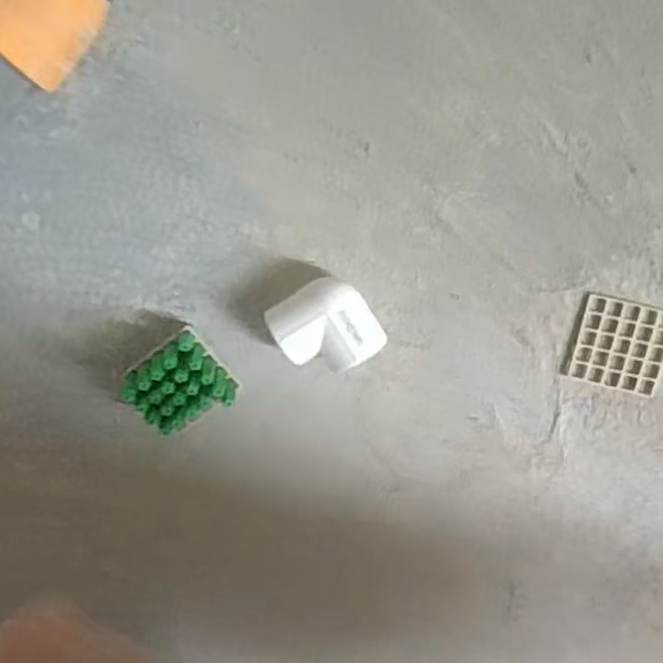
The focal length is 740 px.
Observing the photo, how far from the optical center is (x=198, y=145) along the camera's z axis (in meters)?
0.347

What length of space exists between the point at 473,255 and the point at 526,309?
0.117ft

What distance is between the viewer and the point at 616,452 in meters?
0.355

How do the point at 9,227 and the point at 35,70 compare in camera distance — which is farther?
the point at 9,227

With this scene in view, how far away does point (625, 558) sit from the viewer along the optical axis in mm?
362

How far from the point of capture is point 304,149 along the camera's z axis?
1.121ft

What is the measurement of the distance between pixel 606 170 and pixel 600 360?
0.286 feet

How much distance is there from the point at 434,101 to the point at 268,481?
0.199 metres

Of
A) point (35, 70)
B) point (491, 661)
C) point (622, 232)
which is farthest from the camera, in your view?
point (491, 661)

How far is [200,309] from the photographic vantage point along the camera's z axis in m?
0.360

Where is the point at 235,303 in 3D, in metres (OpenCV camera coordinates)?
(-0.046, -0.013, 0.359)

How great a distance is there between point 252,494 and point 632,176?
9.28 inches

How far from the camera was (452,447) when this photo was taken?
1.183ft

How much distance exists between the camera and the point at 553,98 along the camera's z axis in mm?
332

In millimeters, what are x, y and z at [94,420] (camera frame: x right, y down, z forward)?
(-118, 45, 370)

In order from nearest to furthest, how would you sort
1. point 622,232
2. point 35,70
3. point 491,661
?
point 35,70
point 622,232
point 491,661

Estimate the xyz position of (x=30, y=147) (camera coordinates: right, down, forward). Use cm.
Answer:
(-14.3, -8.8, 35.2)

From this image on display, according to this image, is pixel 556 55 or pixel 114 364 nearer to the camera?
pixel 556 55

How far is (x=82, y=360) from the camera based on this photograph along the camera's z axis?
0.366 m

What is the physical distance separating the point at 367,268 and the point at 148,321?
11.0 centimetres

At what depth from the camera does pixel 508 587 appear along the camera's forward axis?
0.368m

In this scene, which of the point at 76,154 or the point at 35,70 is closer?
the point at 35,70

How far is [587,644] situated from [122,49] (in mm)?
365
